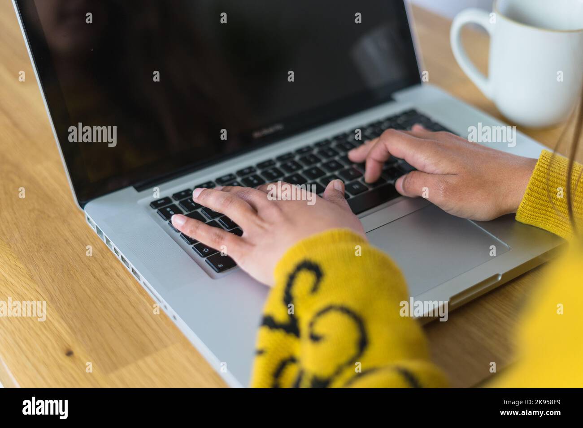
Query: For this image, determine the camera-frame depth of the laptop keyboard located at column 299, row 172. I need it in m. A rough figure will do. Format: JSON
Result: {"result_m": 0.68}
